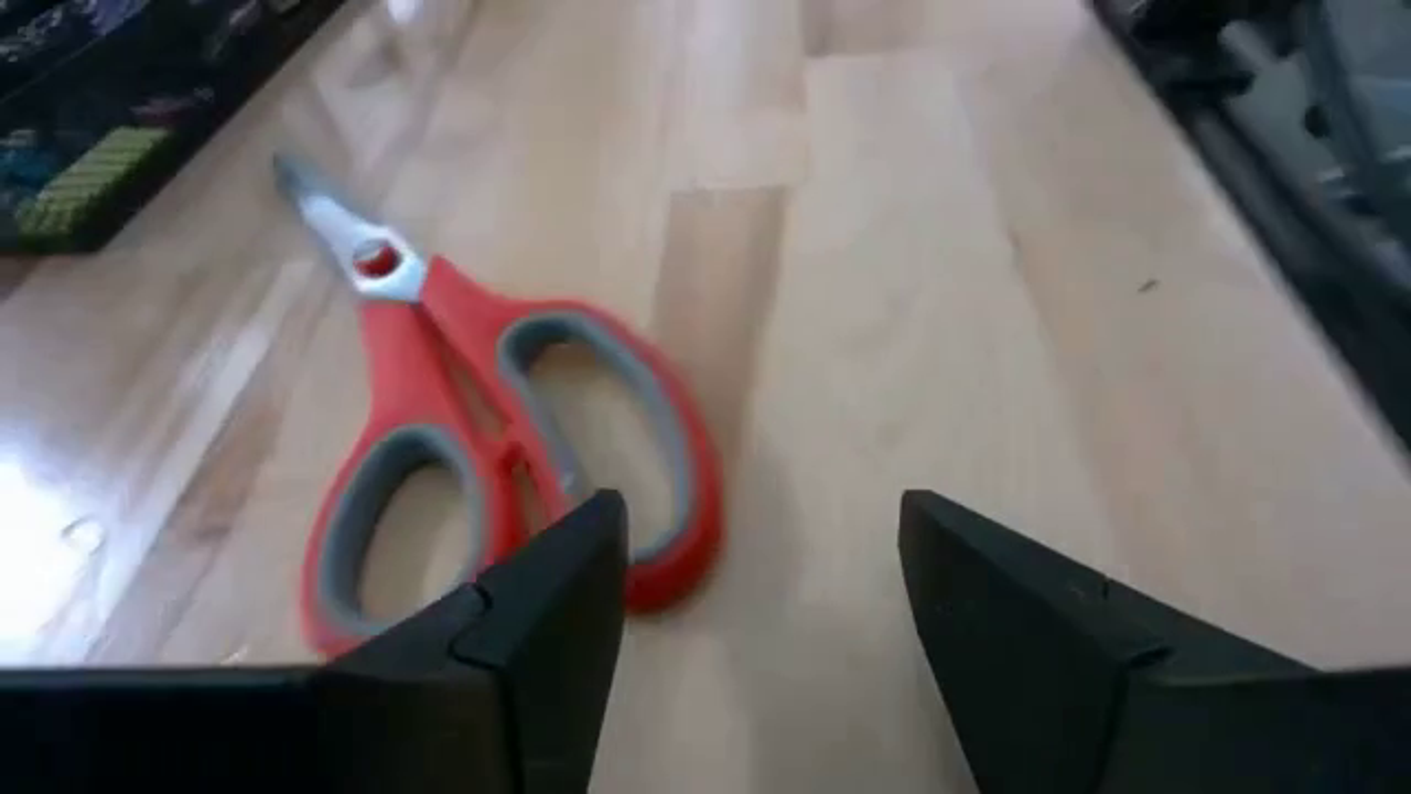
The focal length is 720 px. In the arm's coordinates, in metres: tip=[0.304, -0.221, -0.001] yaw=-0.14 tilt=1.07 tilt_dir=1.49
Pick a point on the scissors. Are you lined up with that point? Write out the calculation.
Scissors: pixel (428, 312)
Where the gripper would land if lowered vertically: (779, 576)
Gap right in the picture ≈ -0.076 m
Gap up in the picture ≈ 0.065 m
Picture right, in the arm's axes = (cos(yaw), sin(yaw)) = (cos(-0.14), sin(-0.14)) = (0.990, -0.140)
Picture up, in the arm's axes = (-sin(yaw), cos(yaw)) = (0.140, 0.990)
Move = gap right × picture right + gap up × picture up = -0.076 × (0.990, -0.140) + 0.065 × (0.140, 0.990) = (-0.066, 0.075) m
Goal = tip + move = (0.304, -0.221) + (-0.066, 0.075) = (0.238, -0.146) m
Length of the move = √((-0.066)² + 0.075²) = 0.100 m
Lined up (within 0.02 m)? 0.100 ≥ 0.02, so no
